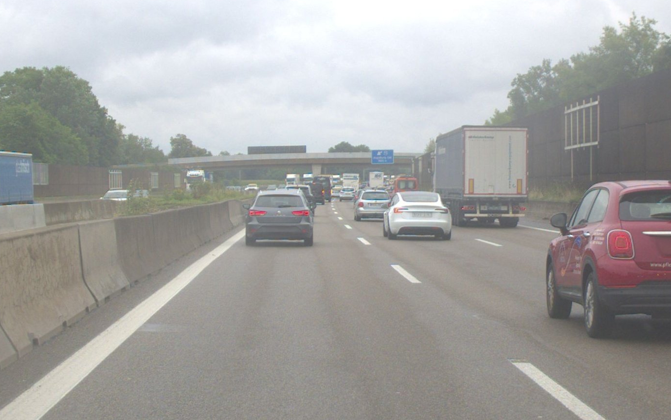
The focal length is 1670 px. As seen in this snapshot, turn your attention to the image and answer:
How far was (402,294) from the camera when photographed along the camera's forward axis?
22.5 m

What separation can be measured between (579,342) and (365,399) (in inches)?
198

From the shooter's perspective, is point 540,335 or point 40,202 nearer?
point 540,335

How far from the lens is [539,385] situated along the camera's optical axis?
489 inches

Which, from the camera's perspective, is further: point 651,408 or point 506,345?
point 506,345

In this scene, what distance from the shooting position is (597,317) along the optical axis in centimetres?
1784

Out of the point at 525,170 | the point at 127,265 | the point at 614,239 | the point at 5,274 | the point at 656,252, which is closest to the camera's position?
the point at 5,274

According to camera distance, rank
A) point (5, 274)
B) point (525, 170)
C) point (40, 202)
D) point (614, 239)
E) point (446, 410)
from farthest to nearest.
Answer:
point (525, 170)
point (40, 202)
point (614, 239)
point (5, 274)
point (446, 410)

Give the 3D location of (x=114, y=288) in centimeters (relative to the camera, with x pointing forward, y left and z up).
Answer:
(2045, 271, -96)

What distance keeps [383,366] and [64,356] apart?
107 inches

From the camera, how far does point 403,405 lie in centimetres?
1140

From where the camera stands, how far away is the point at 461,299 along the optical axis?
21.6 metres

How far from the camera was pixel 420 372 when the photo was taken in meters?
13.3

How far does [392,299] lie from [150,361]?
26.1ft

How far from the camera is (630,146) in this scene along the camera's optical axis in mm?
77473

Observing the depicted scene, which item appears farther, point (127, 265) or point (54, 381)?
point (127, 265)

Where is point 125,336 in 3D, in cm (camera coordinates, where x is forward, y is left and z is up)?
(1590, 200, -120)

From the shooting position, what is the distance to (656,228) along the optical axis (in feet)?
49.6

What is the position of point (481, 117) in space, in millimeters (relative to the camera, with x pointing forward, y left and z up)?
(63728, -5566, 3491)

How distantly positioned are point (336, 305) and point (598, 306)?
3.74m

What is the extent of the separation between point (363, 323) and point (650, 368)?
184 inches

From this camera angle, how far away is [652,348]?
1528cm

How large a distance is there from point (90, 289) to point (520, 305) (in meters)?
5.38
